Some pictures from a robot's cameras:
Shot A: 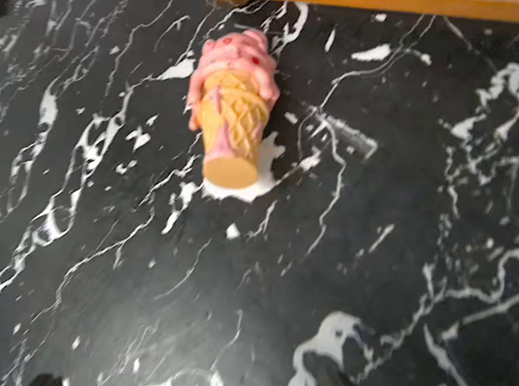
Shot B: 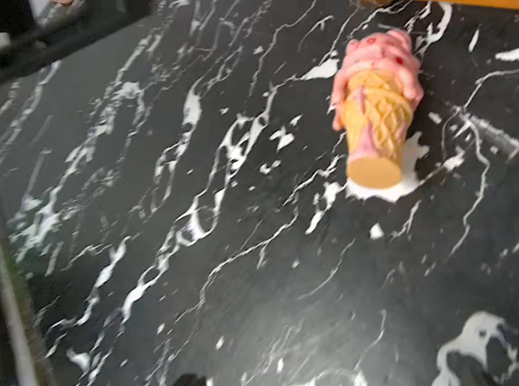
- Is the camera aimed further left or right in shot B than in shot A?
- left
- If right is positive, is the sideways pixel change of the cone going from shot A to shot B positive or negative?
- positive
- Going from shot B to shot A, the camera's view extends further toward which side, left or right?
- right
